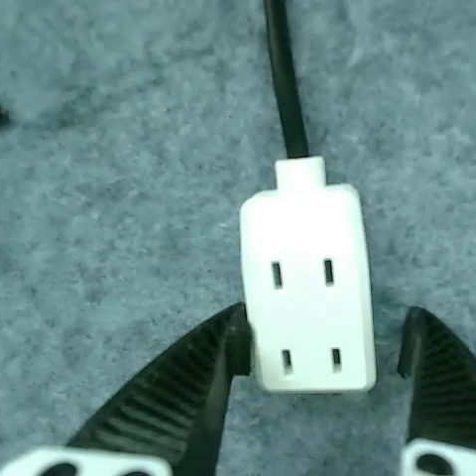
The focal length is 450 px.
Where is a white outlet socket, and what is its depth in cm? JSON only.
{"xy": [308, 289], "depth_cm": 10.4}
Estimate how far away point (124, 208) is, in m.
0.130
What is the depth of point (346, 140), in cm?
11.1
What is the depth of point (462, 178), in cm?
10.8
